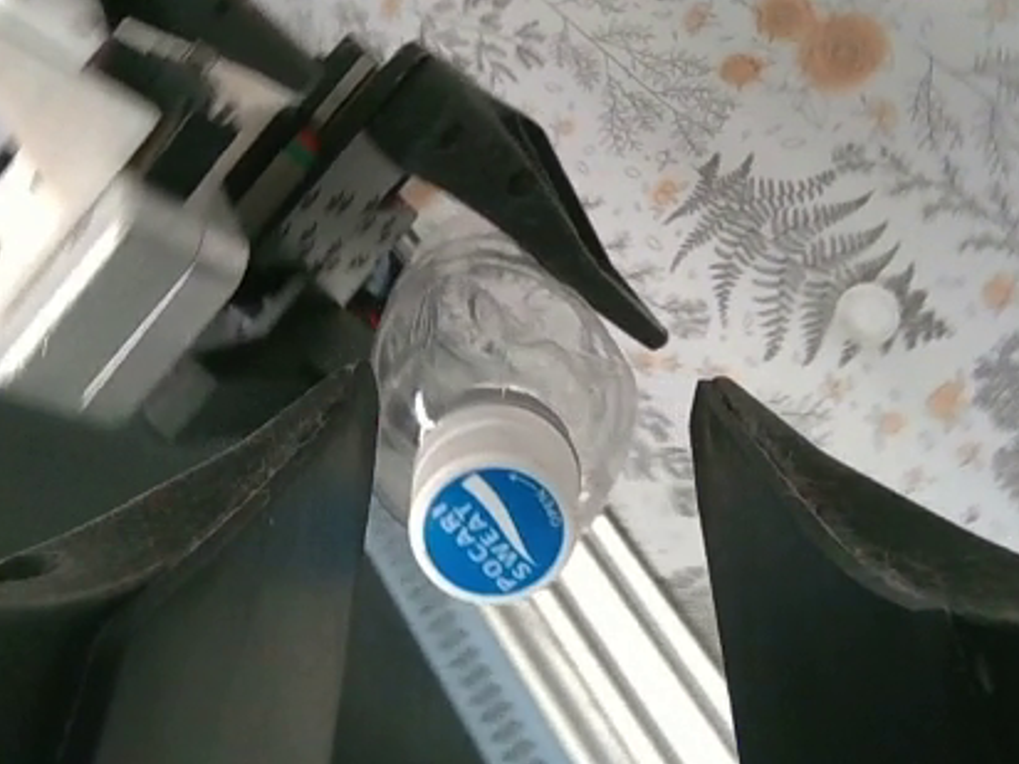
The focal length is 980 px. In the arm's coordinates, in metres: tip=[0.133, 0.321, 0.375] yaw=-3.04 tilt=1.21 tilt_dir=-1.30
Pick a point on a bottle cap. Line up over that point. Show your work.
Bottle cap: at (498, 478)
Spot straight below the gripper: (862, 512)
Error right in the picture ≈ -0.013 m
Error up in the picture ≈ -0.012 m (measured in the arm's xy plane; from this camera angle, the point appears above the landing spot)
Picture right, in the arm's axes = (cos(yaw), sin(yaw)) = (cos(-3.04), sin(-3.04)) = (-0.995, -0.101)
Picture up, in the arm's axes = (-sin(yaw), cos(yaw)) = (0.101, -0.995)
Move = error right · picture right + error up · picture up = -0.013 · (-0.995, -0.101) + (-0.012) · (0.101, -0.995) = (0.012, 0.013) m
Goal = tip + move = (0.133, 0.321) + (0.012, 0.013) = (0.145, 0.334) m
Distance to move = √(0.012² + 0.013²) = 0.018 m
Lined up before moving (within 0.02 m)? 0.018 < 0.02, so yes
